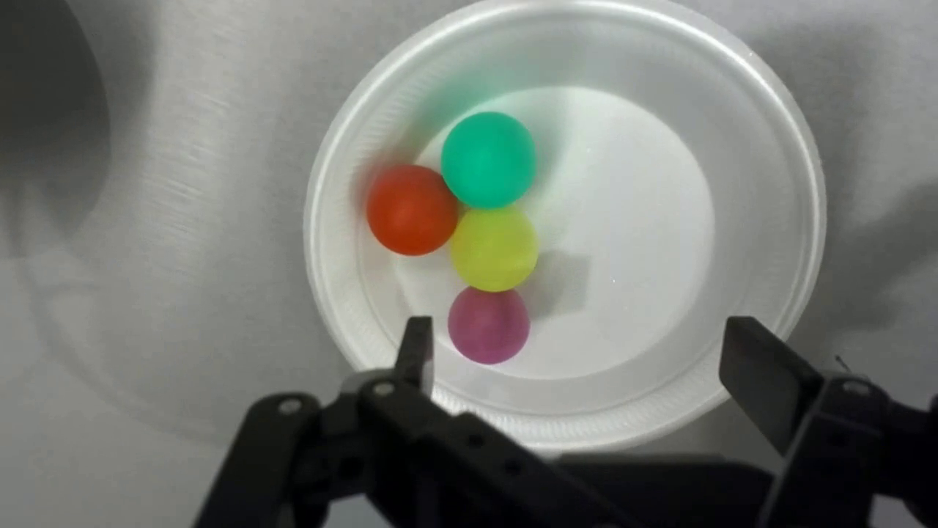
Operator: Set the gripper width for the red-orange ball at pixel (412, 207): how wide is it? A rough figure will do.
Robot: It measures about 0.04 m.
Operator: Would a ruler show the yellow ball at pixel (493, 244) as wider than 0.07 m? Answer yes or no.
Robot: No
